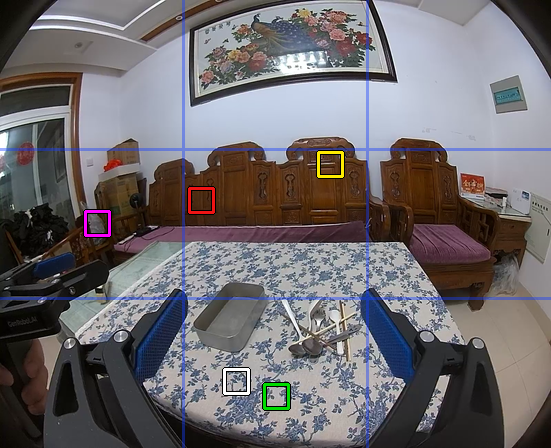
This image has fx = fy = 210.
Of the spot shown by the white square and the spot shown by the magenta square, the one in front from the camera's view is the spot shown by the white square.
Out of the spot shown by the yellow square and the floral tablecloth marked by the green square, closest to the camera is the floral tablecloth marked by the green square.
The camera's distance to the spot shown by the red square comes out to 1.82 metres.
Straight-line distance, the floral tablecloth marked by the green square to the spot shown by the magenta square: 2.15 metres.
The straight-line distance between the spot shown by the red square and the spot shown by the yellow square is 1.14 metres.
